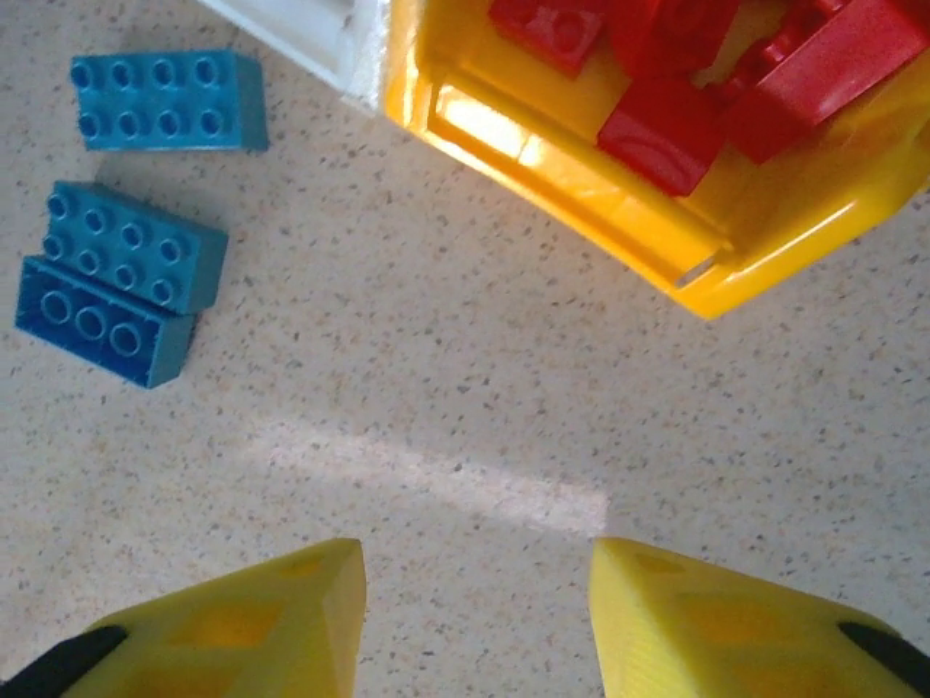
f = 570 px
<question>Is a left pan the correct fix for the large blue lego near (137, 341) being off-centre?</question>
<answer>yes</answer>
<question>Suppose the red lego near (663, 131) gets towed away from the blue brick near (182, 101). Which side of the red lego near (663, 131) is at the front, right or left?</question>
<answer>right</answer>
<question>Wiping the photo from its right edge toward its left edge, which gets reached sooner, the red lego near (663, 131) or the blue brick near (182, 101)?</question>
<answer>the red lego</answer>
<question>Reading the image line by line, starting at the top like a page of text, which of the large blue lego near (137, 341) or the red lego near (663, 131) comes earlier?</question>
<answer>the red lego</answer>
